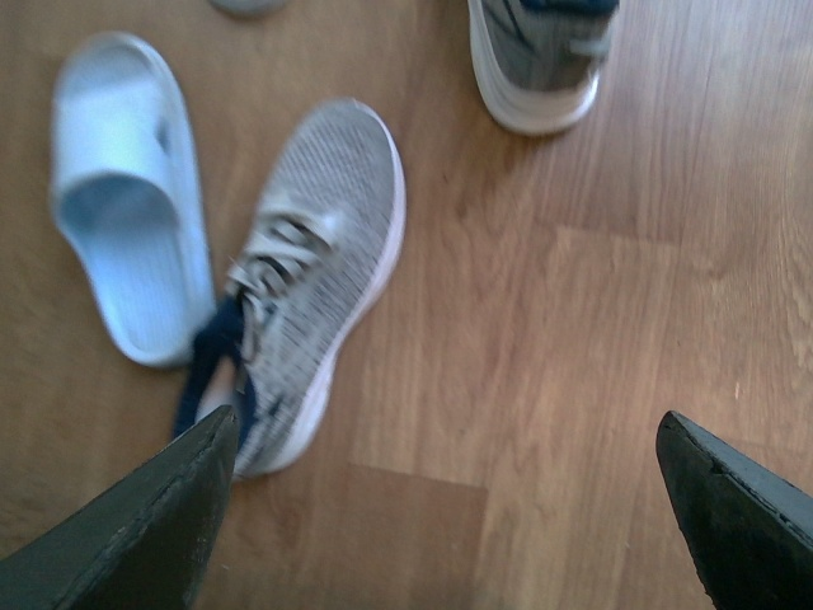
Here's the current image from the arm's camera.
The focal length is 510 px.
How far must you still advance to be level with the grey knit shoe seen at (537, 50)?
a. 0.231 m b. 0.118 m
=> a
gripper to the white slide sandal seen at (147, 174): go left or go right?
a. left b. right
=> a
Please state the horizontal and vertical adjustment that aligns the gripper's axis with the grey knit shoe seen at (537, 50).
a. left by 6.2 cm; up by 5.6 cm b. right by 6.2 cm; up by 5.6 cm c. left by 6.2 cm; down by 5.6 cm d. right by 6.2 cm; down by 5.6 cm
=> b
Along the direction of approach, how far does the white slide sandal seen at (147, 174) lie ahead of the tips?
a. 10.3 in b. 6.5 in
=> a
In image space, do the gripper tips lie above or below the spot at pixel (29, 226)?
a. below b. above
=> a
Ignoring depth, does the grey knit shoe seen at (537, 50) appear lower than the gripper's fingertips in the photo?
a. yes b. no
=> b
